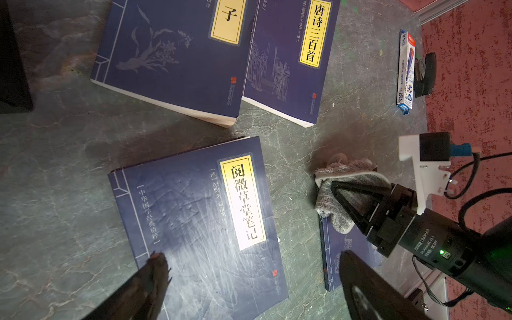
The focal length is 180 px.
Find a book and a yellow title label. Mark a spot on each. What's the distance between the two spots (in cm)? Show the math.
Book: pixel (194, 207), depth ≈ 16.6 cm
Yellow title label: pixel (237, 168), depth ≈ 17.6 cm
Difference across the image ≈ 5.1 cm
Depth difference = 17.6 - 16.6 = 1.0 cm
Distance = √(difference across the image² + depth difference²) = √(5.1² + 1.0²) = 5.2 cm
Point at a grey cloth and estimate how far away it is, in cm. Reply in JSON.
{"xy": [356, 172], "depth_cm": 25.7}
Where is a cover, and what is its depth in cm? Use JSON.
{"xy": [173, 51], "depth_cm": 17.9}
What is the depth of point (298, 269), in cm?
27.2
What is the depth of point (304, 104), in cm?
26.5
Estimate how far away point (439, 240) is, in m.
0.207
